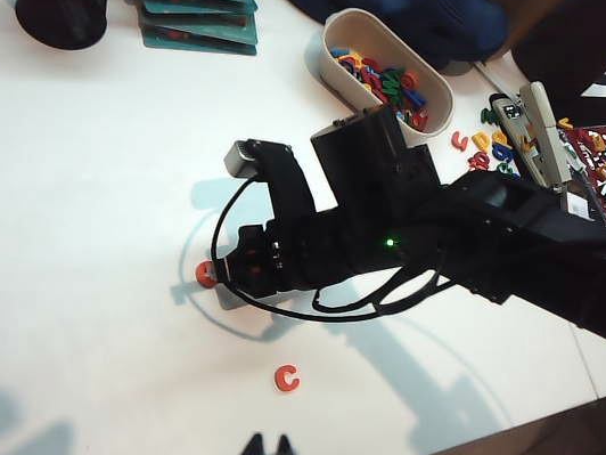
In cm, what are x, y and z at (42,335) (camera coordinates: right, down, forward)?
(-20.9, 8.7, 42.2)

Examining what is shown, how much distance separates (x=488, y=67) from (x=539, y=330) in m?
0.412

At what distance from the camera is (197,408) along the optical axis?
0.441 m

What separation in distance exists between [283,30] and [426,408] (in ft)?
1.580

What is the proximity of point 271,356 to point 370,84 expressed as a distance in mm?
366

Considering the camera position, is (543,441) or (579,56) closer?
(579,56)

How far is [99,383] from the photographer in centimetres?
42.2

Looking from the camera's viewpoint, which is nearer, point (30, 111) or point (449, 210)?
point (449, 210)

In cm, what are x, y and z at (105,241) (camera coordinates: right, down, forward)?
(-17.7, 1.3, 47.2)

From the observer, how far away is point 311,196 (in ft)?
1.396

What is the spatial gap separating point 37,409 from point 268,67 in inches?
17.09

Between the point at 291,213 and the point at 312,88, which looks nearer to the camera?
the point at 291,213

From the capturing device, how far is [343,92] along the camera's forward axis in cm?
64.4

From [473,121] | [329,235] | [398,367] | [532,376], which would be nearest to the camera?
[329,235]

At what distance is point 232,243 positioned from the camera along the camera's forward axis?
0.518 meters

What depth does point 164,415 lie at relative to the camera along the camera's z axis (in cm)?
43.0

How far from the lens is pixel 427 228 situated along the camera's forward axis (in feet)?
1.022

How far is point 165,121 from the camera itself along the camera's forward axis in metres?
0.546

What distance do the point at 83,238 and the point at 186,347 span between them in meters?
0.132

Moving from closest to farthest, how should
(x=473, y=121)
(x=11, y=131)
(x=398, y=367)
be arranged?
(x=11, y=131) < (x=398, y=367) < (x=473, y=121)

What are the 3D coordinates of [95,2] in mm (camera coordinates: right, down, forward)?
(-206, -222, 531)

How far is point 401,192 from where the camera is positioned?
0.328 metres

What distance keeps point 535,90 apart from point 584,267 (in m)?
0.520
